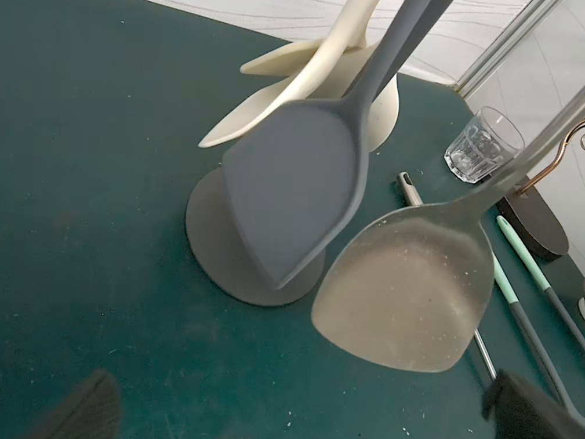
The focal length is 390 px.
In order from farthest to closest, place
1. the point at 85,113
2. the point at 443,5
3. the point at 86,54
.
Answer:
1. the point at 86,54
2. the point at 85,113
3. the point at 443,5

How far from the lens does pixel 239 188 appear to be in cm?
25.5

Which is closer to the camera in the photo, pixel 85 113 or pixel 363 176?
pixel 363 176

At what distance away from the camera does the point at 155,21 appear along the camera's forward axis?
1.472ft

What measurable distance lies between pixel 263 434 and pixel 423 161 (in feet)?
1.377

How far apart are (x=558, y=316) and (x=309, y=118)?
1.586ft

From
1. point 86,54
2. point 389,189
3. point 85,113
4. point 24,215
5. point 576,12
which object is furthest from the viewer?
point 576,12

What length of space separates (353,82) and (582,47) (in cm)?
64.8

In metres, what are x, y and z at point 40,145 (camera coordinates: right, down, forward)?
(-0.197, -0.056, 0.308)

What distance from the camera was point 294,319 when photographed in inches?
13.28

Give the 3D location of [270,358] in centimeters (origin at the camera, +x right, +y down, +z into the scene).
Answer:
(-1.6, 9.7, 31.1)

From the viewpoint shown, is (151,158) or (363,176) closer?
(363,176)

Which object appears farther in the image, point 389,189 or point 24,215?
point 389,189

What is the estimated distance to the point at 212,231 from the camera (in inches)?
13.30

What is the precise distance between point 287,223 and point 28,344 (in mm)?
167

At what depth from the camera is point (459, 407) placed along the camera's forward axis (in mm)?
372

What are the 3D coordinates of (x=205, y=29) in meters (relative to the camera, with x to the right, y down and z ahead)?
(-0.112, -0.231, 0.486)

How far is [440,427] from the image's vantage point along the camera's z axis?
352mm

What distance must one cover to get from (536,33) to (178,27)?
65.2 cm

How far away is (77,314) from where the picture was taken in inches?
10.40

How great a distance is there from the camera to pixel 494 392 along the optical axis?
0.102m

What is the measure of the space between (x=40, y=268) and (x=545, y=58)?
81.9 centimetres

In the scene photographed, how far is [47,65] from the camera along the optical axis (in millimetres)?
348
